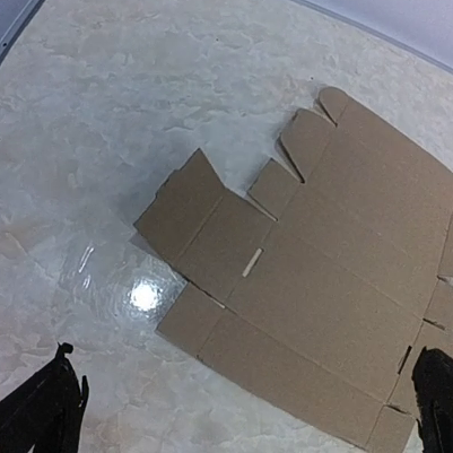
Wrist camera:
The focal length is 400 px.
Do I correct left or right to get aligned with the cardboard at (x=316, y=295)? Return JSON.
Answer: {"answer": "right"}
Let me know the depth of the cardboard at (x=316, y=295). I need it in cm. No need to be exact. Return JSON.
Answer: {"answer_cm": 34}
